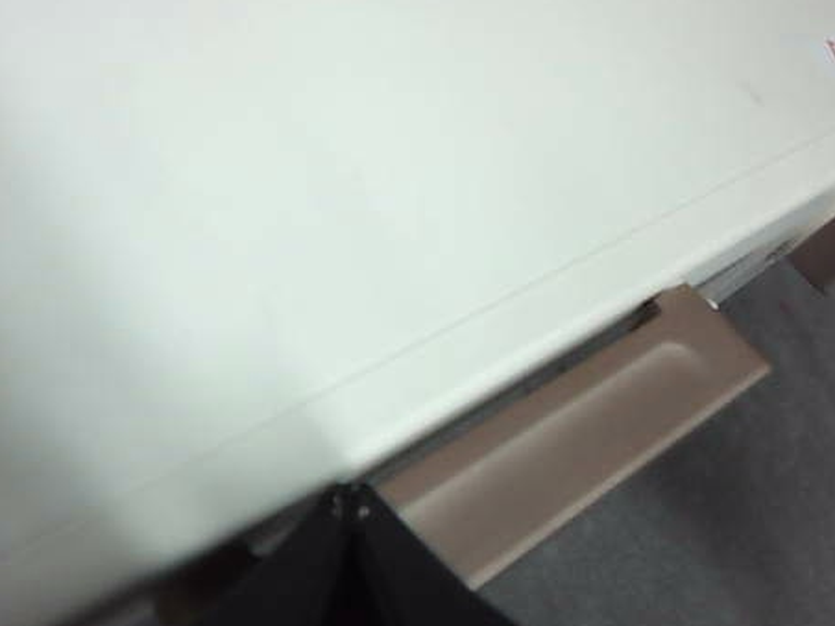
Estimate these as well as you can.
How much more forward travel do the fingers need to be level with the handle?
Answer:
about 0.037 meters
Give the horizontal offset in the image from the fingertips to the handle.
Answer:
0.040 meters right
